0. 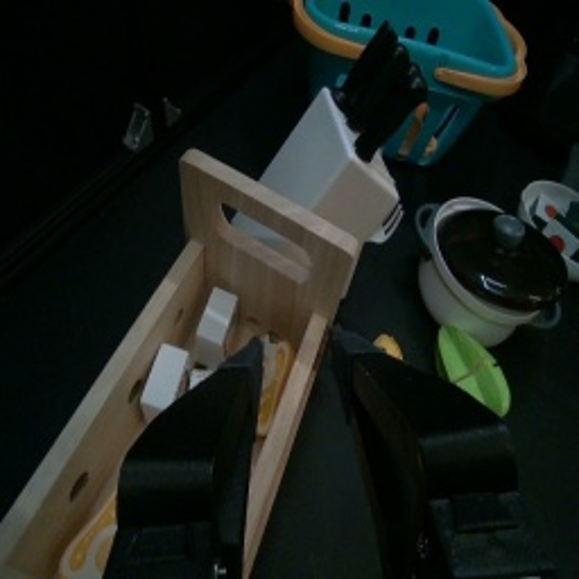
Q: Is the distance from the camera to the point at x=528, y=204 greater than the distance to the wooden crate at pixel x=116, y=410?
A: yes
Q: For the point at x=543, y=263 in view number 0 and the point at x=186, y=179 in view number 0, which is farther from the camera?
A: the point at x=543, y=263 in view number 0
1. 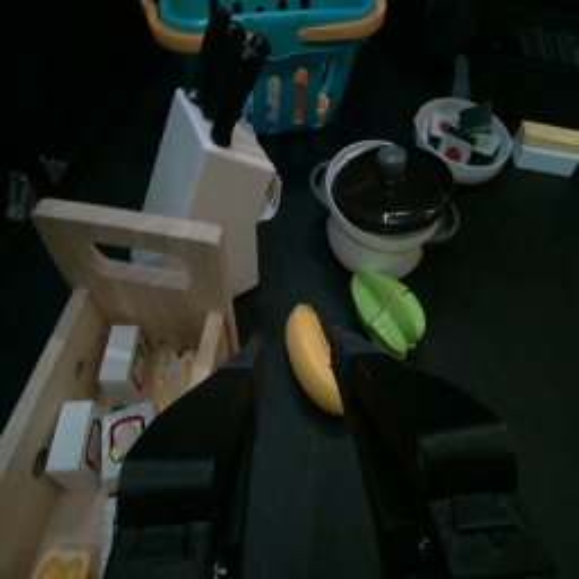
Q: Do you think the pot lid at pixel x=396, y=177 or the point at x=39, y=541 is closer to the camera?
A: the point at x=39, y=541
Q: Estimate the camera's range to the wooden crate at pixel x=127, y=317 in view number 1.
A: 26.0 centimetres
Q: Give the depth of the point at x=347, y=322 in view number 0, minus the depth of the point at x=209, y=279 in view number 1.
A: 9.7 centimetres
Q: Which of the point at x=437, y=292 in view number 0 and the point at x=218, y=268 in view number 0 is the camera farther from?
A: the point at x=437, y=292 in view number 0
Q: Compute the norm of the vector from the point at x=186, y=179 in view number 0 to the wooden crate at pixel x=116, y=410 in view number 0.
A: 11.5 centimetres
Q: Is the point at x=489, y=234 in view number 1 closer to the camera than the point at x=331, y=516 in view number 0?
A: no
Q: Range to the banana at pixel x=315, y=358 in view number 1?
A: 26.6 centimetres
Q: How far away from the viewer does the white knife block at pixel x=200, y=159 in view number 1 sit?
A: 23.2 centimetres
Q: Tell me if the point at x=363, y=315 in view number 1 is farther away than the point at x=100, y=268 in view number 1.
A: yes
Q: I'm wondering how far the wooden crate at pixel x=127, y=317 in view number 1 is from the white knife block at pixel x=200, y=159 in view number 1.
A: 10.4 centimetres
